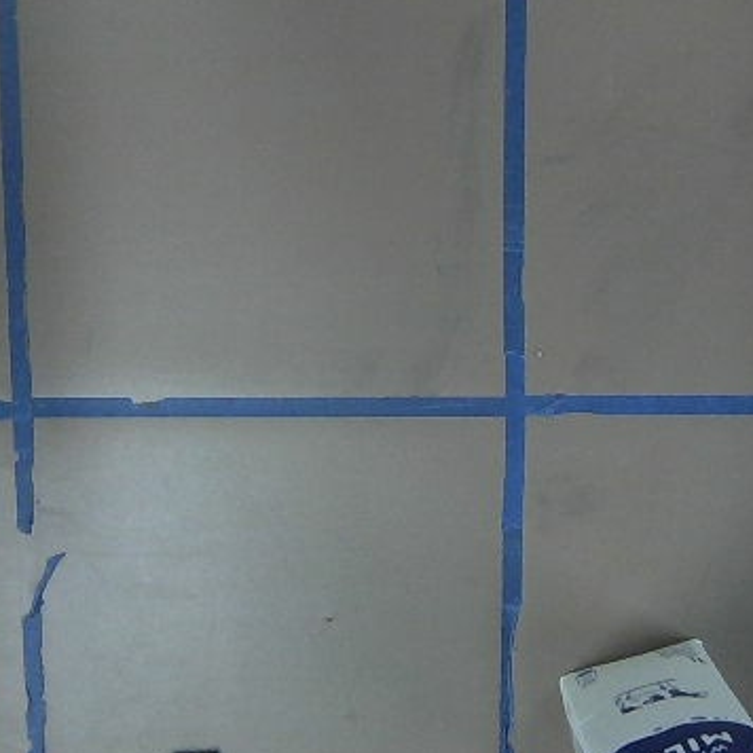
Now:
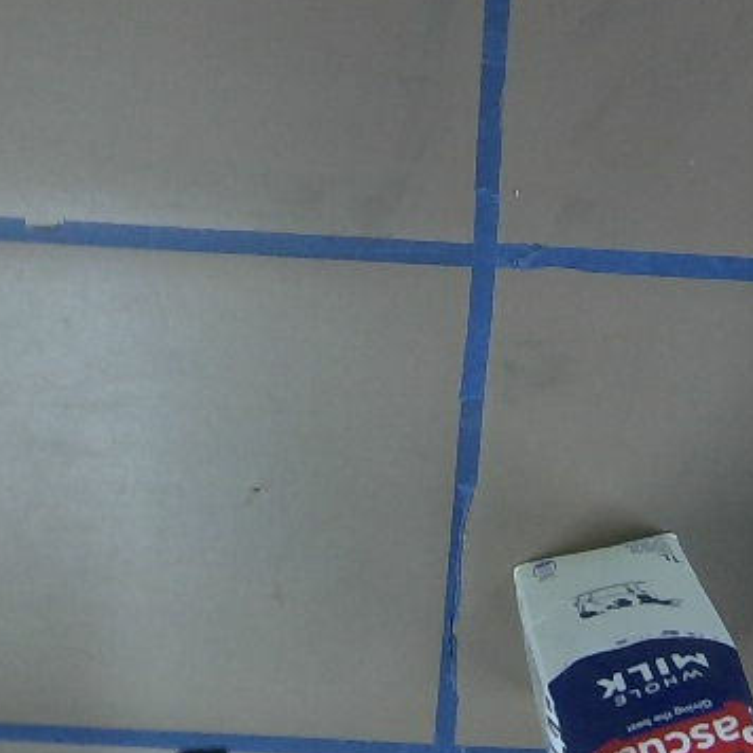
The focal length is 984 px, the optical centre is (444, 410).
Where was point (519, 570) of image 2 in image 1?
[564, 679]
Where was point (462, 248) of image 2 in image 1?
[496, 401]
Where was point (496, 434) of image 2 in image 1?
[535, 558]
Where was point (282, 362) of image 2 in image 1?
[348, 506]
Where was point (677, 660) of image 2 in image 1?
[706, 739]
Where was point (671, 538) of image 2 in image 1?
[696, 643]
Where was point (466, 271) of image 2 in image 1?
[501, 420]
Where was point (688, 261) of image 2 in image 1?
[688, 400]
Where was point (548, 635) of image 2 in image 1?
[594, 730]
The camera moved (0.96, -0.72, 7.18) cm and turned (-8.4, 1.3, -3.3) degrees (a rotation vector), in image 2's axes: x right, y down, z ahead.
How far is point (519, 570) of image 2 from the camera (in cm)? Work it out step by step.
In image 1: (564, 679)
Lens distortion: small
Corrected for the turn = (564, 679) rotated by (8.4, -1.3, 3.3) degrees = (527, 534)
Parallax in y = 534 - 570 = -36 px
Pixels from centre = 534 - 410 = 124 px
Depth = (focal length * move down - pixels from centre * move ahead) / parallax = (984 * (-0.72) - 124 * 7.18) / (-36) = (-708.48 - 890.32) / (-36) = -1598.8 / (-36) = 44.4 cm
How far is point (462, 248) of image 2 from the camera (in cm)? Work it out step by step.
In image 1: (496, 401)
Lens distortion: small
Corrected for the turn = (496, 401) rotated by (8.4, -1.3, 3.3) degrees = (479, 258)
Parallax in x = 479 - 462 = 17 px
Pixels from centre = 479 - 444 = 35 px
Depth = (focal length * move right - pixels from centre * move ahead) / parallax = (984 * 0.96 - 35 * 7.18) / 17 = (944.64 - 251.3) / 17 = 693.34 / 17 = 40.8 cm
